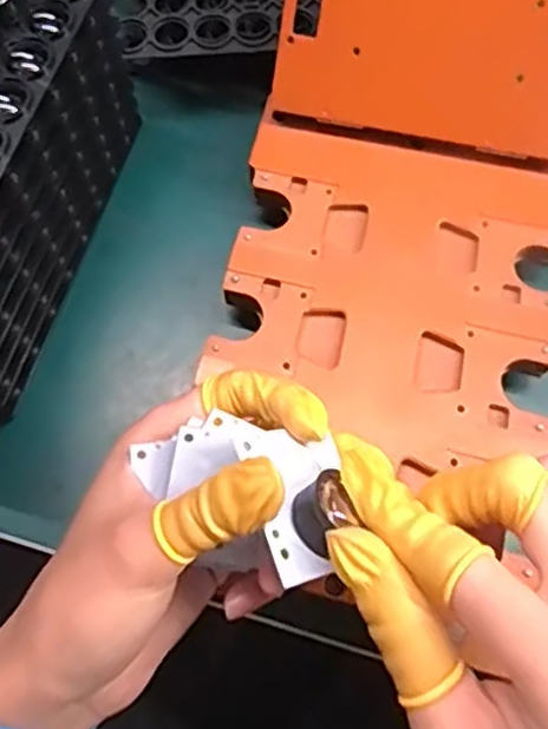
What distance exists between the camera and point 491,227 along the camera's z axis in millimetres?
375

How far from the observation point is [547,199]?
37.8 centimetres

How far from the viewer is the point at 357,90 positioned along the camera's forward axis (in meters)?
0.369

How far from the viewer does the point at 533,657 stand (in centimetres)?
20.7

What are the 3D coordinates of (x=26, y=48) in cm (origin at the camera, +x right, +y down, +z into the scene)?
(-10.9, -13.8, 30.4)

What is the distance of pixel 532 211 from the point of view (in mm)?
376

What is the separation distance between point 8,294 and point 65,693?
0.160 m

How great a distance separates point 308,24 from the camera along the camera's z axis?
0.362 meters

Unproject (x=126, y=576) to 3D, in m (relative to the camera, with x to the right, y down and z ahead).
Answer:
(-0.048, 0.065, 0.255)

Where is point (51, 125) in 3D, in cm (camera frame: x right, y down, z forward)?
(-10.0, -10.8, 31.9)

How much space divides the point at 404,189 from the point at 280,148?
0.069 metres

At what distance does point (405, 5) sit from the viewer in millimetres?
342

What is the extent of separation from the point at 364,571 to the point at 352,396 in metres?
0.128

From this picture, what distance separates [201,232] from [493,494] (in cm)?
23.9

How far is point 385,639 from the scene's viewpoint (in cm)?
22.9

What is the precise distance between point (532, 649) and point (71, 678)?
147 millimetres

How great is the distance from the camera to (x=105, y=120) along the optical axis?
0.385m

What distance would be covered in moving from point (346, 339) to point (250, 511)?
142 mm
